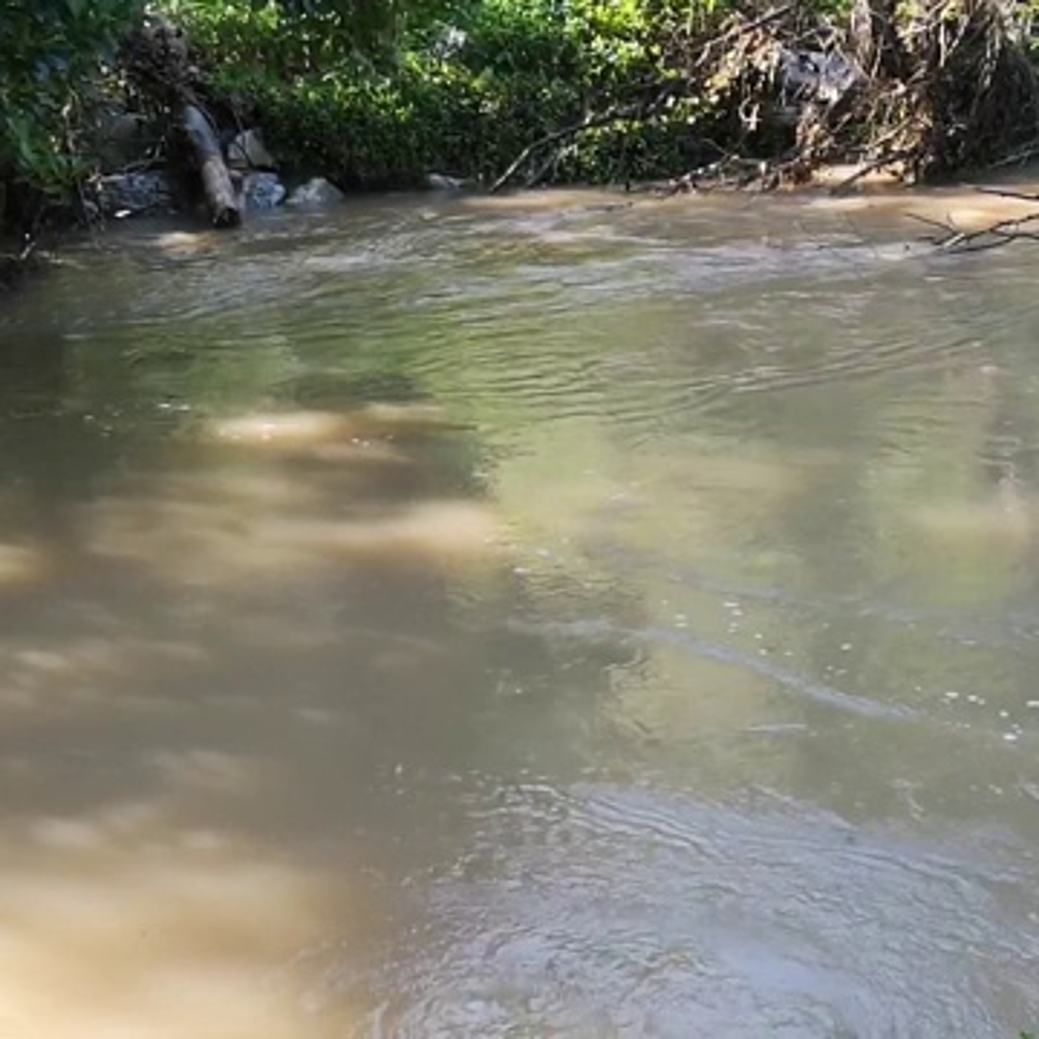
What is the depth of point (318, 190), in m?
11.617
